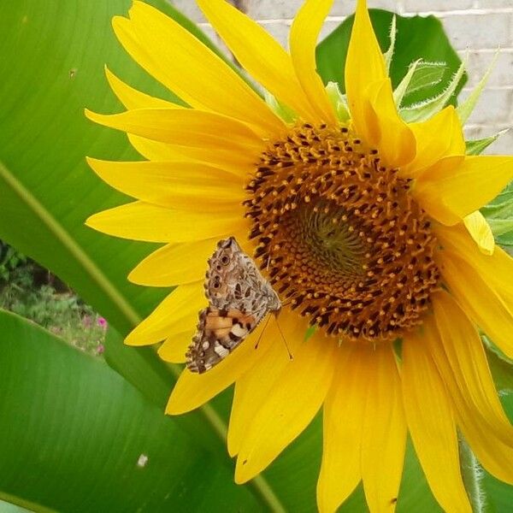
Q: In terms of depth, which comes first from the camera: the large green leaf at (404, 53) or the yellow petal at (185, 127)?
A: The yellow petal
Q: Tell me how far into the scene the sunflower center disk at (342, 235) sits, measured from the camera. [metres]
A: 0.395 m
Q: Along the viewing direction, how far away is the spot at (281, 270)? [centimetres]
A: 41.3 cm
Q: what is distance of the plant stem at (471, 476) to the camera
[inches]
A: 14.7 in
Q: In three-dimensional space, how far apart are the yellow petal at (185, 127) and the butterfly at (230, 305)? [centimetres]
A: 5.3 cm
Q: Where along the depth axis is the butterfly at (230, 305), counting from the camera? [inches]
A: 14.2 in
